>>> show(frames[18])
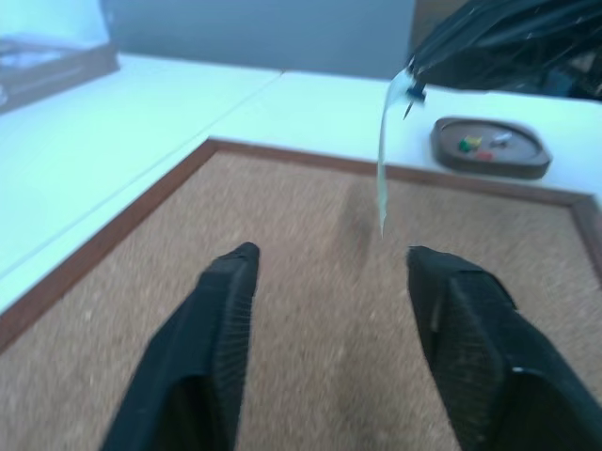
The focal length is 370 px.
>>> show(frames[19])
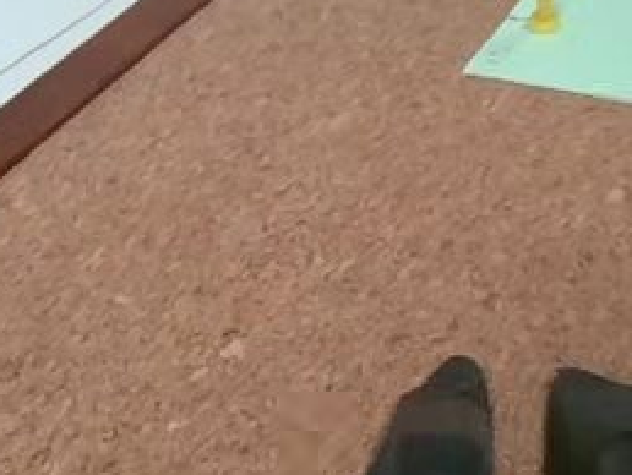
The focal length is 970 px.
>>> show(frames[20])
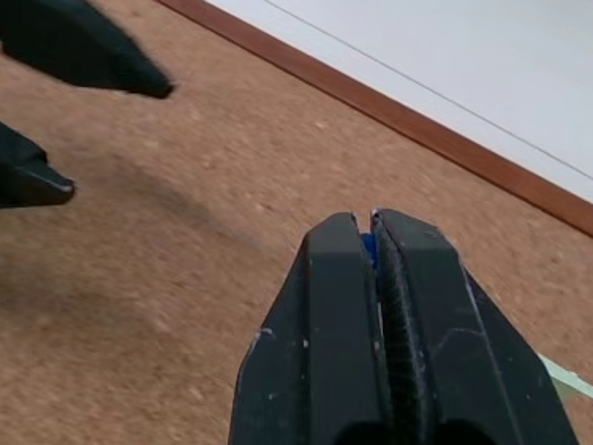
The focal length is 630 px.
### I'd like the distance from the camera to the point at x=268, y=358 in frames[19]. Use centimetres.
Approx. 15.9 centimeters

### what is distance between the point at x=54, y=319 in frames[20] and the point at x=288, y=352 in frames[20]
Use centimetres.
Approx. 14.9 centimeters

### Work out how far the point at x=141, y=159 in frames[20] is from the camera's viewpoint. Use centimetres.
Approx. 24.7 centimeters

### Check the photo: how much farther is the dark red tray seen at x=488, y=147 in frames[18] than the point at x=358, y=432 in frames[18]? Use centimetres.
Approx. 18.6 centimeters

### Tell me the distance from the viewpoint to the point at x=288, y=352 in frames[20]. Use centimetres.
Approx. 6.8 centimeters

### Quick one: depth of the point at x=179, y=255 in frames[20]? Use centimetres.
Approx. 21.8 centimeters

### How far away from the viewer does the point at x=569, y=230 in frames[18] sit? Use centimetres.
Approx. 22.7 centimeters

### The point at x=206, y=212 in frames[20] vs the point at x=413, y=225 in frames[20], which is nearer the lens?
The point at x=413, y=225 in frames[20]

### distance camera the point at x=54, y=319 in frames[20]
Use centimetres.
Approx. 19.6 centimeters

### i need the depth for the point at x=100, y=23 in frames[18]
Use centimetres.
Approx. 70.7 centimeters

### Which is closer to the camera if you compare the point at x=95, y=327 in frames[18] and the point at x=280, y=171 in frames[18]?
The point at x=95, y=327 in frames[18]

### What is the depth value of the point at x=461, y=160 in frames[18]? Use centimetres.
Approx. 30.1 centimeters

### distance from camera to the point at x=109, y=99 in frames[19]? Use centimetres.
Approx. 23.6 centimeters

